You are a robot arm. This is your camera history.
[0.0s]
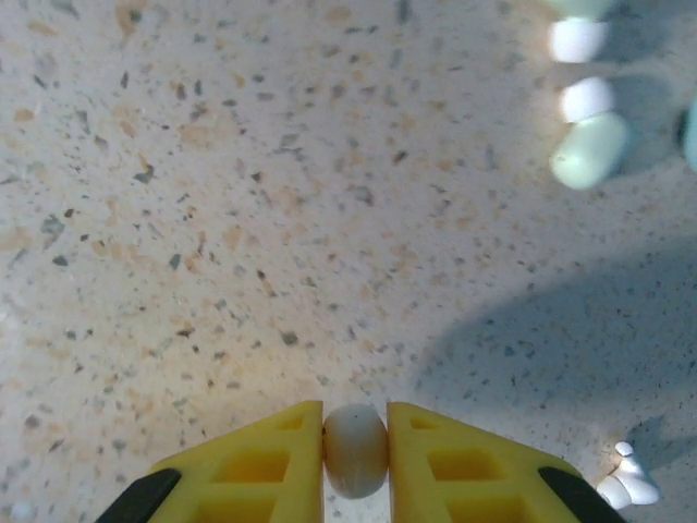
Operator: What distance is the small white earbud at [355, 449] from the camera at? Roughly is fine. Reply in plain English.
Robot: The camera depth at the small white earbud at [355, 449] is 3 in.
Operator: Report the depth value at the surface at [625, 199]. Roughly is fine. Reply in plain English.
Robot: The surface at [625, 199] has a depth from the camera of 5 in.
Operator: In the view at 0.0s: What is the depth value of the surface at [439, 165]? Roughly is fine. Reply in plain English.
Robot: Along the camera's viewing axis, the surface at [439, 165] is 4 in out.
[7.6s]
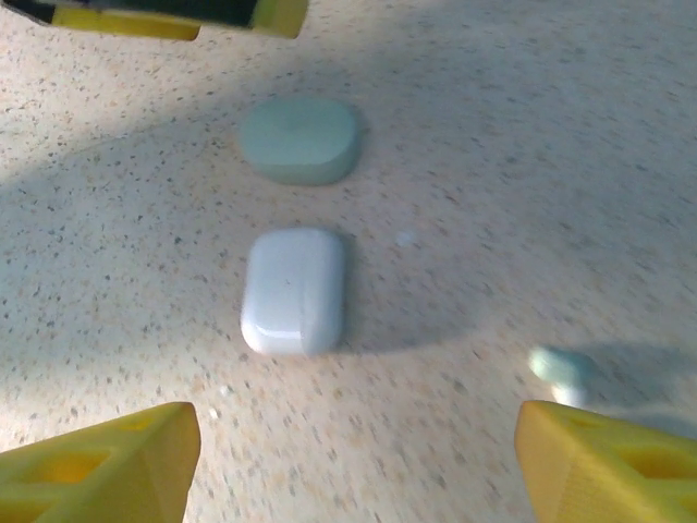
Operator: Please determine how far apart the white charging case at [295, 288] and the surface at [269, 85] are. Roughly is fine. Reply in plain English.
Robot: The Euclidean distance from the white charging case at [295, 288] to the surface at [269, 85] measures 5 in.
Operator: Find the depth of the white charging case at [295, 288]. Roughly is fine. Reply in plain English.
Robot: The white charging case at [295, 288] is at a depth of 7 in.
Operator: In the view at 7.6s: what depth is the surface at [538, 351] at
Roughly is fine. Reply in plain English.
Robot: The distance between the lens and the surface at [538, 351] is 7 in.
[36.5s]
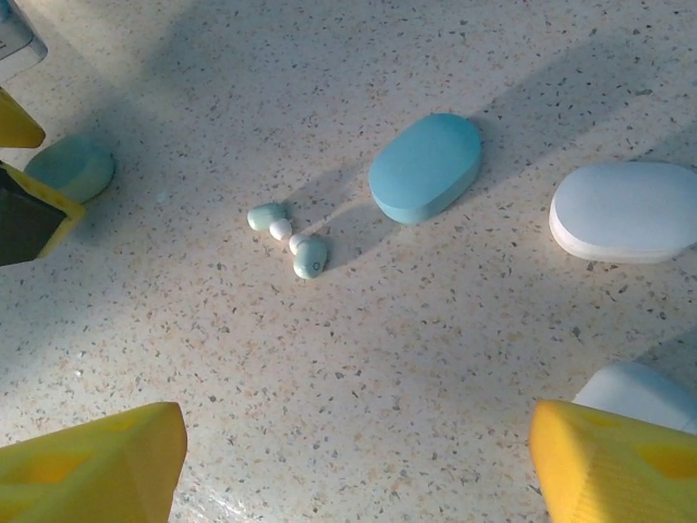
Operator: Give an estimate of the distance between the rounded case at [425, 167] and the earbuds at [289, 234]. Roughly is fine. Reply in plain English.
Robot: Taking depth into account, the rounded case at [425, 167] and the earbuds at [289, 234] are 3 in apart.
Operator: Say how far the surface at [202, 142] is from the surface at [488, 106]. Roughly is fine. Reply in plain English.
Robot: The actual distance between the surface at [202, 142] and the surface at [488, 106] is close to 7 in.
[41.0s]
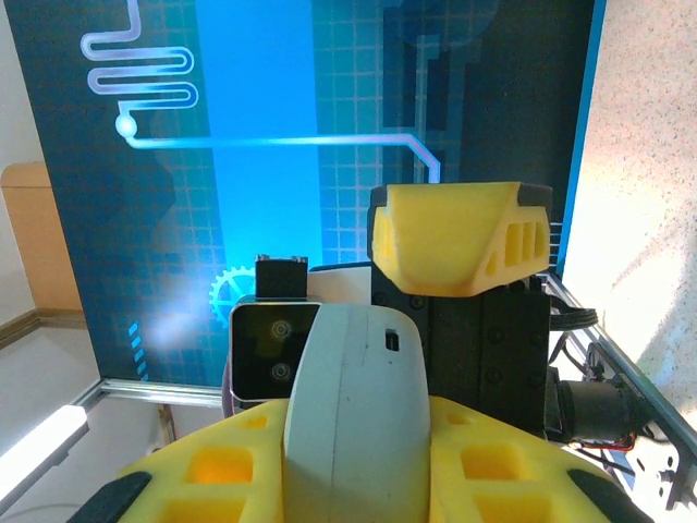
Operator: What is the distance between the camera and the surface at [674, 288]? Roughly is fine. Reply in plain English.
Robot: From the viewpoint of this photo, the surface at [674, 288] is 15 in away.
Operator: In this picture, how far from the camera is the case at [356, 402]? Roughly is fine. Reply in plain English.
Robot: The camera depth at the case at [356, 402] is 3 in.
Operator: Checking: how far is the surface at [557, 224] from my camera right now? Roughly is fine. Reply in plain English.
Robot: In camera coordinates, the surface at [557, 224] has a depth of 28 in.
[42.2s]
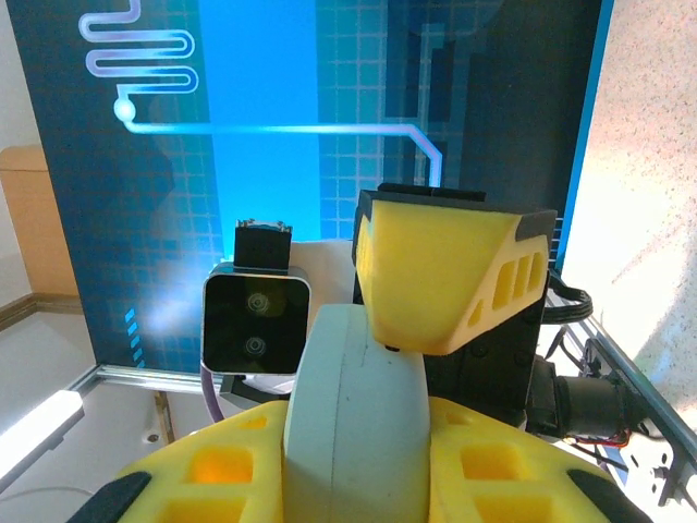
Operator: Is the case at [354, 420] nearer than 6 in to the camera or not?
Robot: yes
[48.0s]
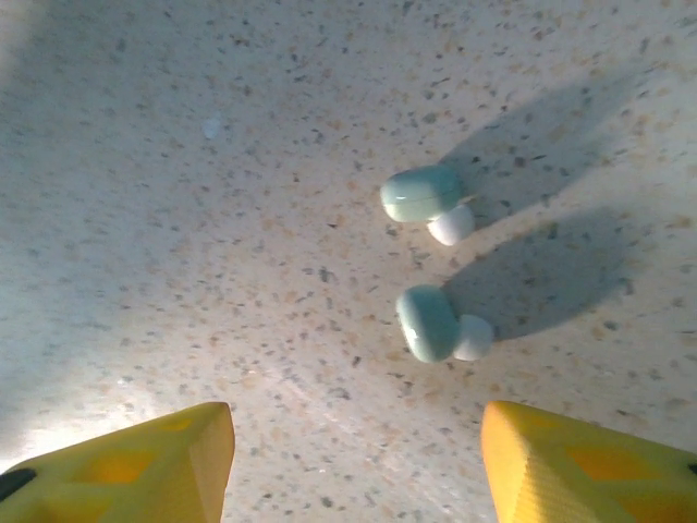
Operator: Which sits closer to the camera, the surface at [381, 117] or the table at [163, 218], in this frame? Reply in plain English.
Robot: Between the surface at [381, 117] and the table at [163, 218], the one that comes first in depth is the surface at [381, 117].
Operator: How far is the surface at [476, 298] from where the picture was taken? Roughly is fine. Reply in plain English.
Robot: The surface at [476, 298] has a depth from the camera of 5 in.
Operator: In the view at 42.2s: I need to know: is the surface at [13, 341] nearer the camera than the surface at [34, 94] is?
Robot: no
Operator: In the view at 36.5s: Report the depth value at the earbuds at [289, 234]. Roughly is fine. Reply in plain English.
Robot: The distance from the camera to the earbuds at [289, 234] is 9 in.
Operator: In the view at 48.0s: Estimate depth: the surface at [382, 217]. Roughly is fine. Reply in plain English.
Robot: The camera depth at the surface at [382, 217] is 5 in.
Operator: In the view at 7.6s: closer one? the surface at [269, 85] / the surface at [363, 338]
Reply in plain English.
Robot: Looking at the surface at [269, 85] and the surface at [363, 338], the camera sits closer to the surface at [363, 338].
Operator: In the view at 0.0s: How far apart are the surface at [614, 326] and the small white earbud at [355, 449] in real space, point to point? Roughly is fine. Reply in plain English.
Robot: The direct distance between the surface at [614, 326] and the small white earbud at [355, 449] works out to 4 in.
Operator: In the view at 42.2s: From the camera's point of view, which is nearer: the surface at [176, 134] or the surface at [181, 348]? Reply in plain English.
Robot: Measured from the camera, the closer of the surface at [176, 134] and the surface at [181, 348] is the surface at [176, 134].
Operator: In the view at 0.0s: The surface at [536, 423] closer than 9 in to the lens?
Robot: yes
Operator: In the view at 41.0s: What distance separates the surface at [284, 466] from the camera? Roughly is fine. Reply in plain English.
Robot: The distance from the camera to the surface at [284, 466] is 3 in.
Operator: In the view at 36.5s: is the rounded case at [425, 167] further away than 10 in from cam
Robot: no
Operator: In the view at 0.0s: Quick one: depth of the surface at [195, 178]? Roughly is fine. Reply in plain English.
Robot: Seen from the camera, the surface at [195, 178] lies at a depth of 3 in.
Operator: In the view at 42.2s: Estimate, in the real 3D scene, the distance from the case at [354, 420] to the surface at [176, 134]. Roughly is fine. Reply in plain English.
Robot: The surface at [176, 134] lies at a distance from the case at [354, 420] of about 31 in.
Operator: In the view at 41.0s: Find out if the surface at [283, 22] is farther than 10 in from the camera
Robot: yes
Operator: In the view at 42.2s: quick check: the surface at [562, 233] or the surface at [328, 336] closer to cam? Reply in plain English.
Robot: Of the surface at [562, 233] and the surface at [328, 336], the shallower in depth is the surface at [328, 336].
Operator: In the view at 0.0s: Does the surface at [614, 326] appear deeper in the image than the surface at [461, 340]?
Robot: yes
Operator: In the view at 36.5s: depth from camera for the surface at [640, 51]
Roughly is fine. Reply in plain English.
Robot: Seen from the camera, the surface at [640, 51] lies at a depth of 9 in.
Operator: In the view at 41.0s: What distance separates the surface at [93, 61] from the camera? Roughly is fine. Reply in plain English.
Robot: Relative to the camera, the surface at [93, 61] sits at a depth of 29 in.
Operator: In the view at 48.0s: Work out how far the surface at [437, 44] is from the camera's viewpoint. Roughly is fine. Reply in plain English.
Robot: From the lens, the surface at [437, 44] is about 5 in away.
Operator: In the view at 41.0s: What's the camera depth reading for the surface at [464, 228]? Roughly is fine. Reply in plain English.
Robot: The surface at [464, 228] sits 4 in from the camera.
